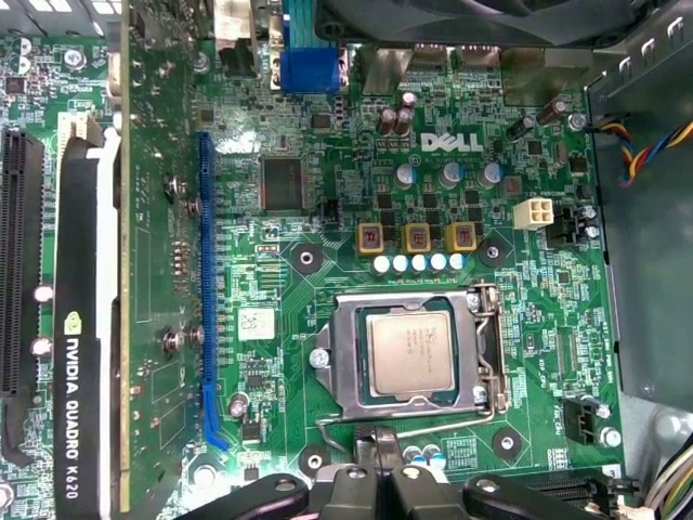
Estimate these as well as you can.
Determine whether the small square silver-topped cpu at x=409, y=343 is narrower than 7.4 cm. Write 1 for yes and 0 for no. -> 1
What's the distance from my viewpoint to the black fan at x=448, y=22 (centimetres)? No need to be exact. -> 12
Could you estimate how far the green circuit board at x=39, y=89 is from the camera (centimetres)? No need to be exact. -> 16
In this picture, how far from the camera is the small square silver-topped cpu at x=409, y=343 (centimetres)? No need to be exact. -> 16
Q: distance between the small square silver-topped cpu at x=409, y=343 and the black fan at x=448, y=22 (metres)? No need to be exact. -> 0.11
